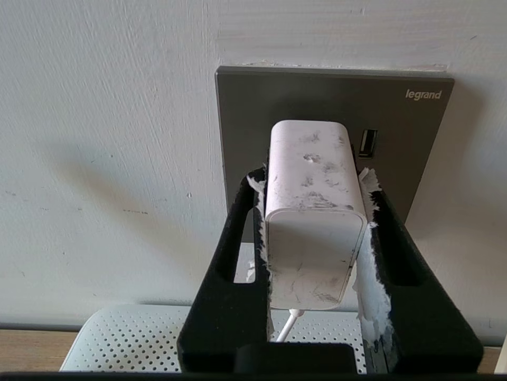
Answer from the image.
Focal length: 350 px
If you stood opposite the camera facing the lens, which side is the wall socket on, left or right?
Left

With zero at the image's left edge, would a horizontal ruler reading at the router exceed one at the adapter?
No

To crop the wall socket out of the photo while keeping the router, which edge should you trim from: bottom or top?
Top

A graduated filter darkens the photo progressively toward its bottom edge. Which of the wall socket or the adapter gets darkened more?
The adapter

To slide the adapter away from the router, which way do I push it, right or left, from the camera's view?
Right

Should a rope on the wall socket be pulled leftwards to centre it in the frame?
Yes

